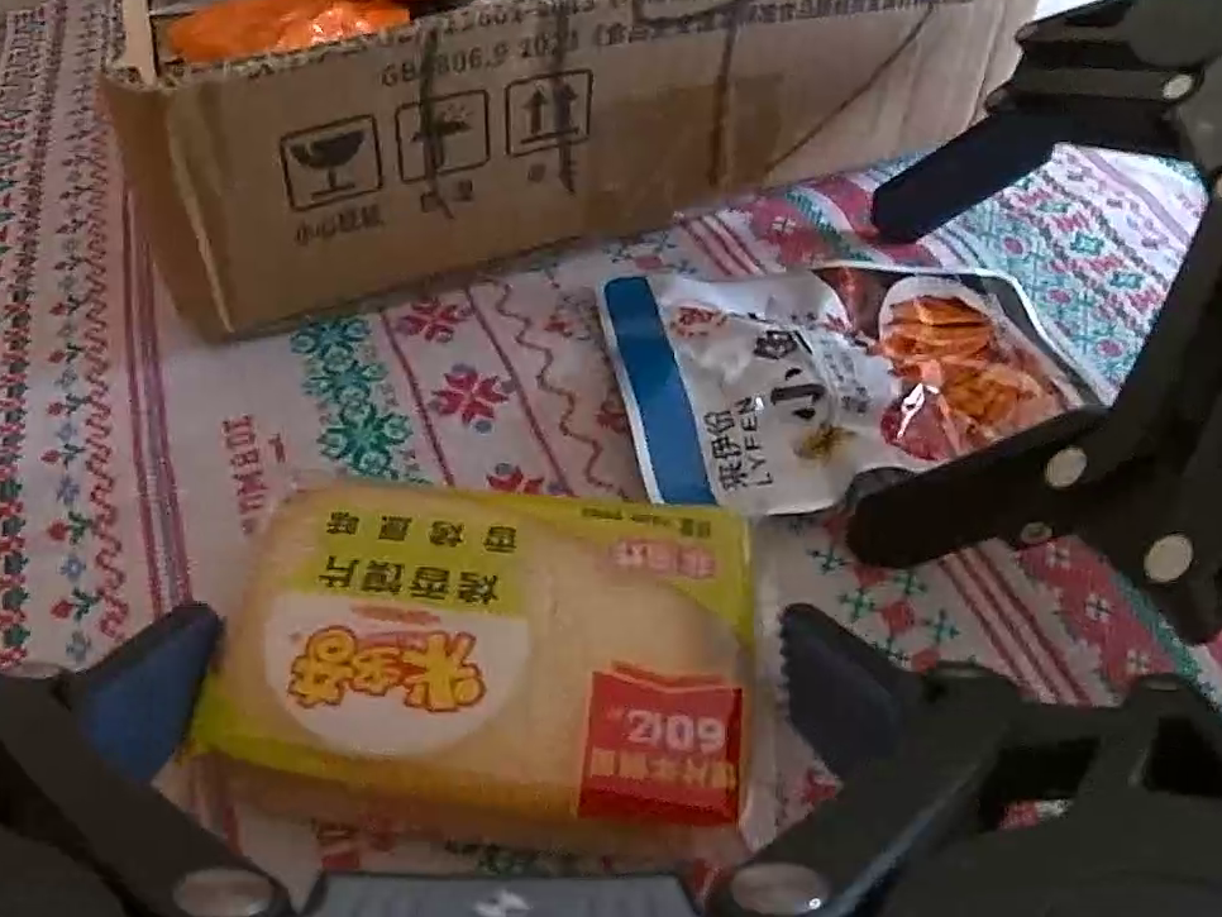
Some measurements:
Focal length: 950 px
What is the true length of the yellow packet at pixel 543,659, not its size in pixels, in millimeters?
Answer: 76 millimeters
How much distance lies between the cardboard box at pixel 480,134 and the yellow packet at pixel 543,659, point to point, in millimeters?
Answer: 116 millimeters
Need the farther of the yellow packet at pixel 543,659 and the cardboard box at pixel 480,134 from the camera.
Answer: the cardboard box
